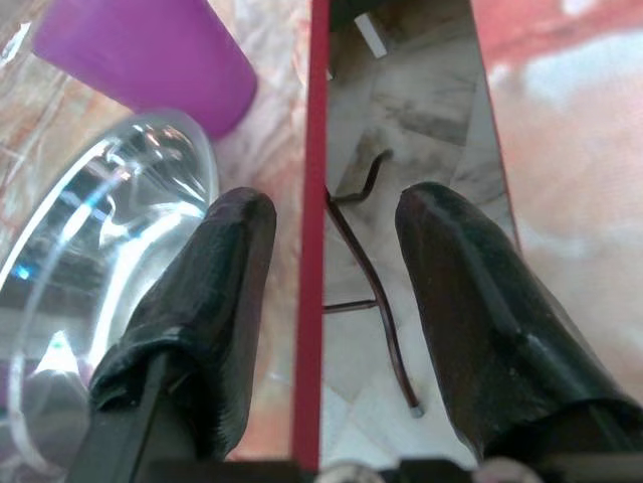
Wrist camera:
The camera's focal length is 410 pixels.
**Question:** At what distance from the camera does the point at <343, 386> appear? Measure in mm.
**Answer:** 926 mm

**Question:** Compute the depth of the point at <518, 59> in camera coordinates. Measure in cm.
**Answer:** 13.4 cm

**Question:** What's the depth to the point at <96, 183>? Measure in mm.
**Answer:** 200 mm

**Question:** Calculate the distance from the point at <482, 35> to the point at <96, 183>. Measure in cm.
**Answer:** 18.5 cm

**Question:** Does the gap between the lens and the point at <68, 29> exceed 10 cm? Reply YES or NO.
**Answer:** YES

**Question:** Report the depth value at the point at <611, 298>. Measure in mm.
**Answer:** 88 mm

